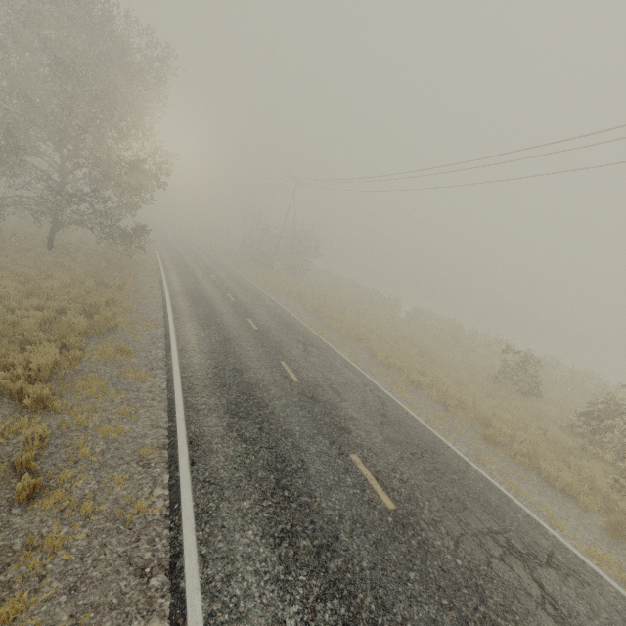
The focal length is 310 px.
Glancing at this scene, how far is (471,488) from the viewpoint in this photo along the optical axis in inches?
288

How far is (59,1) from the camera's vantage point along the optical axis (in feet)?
44.5

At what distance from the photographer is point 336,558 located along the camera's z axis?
15.6 feet

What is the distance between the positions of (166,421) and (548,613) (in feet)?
24.9

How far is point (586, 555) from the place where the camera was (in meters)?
6.47

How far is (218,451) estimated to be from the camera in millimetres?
6379

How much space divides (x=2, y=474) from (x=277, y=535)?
14.6 ft

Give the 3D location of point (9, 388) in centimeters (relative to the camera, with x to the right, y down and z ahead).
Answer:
(-641, 160, 660)

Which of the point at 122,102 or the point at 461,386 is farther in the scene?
the point at 122,102

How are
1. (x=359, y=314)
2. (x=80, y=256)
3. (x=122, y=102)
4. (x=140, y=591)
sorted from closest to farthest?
(x=140, y=591), (x=122, y=102), (x=80, y=256), (x=359, y=314)

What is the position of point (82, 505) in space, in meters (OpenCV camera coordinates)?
(-3.44, 2.87, 4.68)

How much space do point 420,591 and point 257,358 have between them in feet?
26.2

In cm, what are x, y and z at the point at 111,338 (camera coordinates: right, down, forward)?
(-667, 86, 1039)

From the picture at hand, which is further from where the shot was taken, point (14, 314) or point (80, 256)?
point (80, 256)

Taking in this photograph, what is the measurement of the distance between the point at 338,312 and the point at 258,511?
61.8 ft

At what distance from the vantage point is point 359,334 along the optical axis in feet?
60.2

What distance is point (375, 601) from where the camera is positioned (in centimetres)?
429

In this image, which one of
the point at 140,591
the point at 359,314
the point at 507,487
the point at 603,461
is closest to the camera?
the point at 140,591

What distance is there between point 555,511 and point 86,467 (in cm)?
1037

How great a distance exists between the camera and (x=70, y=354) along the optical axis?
8.34 m

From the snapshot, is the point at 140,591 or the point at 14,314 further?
the point at 14,314

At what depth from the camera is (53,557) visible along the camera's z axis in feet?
13.3

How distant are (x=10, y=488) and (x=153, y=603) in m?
2.95
